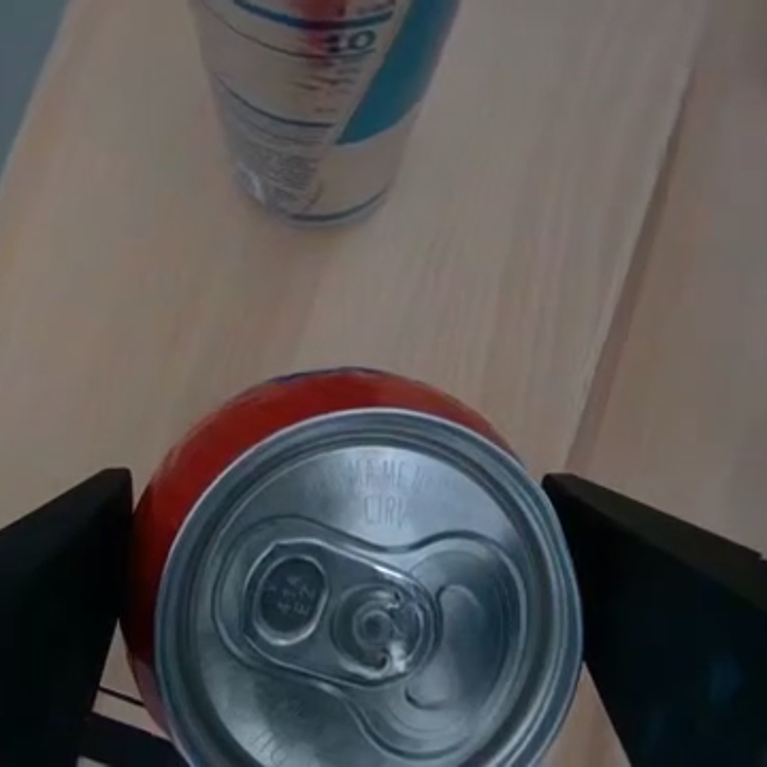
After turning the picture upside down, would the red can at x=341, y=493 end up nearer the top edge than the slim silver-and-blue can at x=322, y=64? Yes
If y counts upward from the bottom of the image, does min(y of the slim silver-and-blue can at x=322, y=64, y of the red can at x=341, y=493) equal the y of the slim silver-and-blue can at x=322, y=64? No
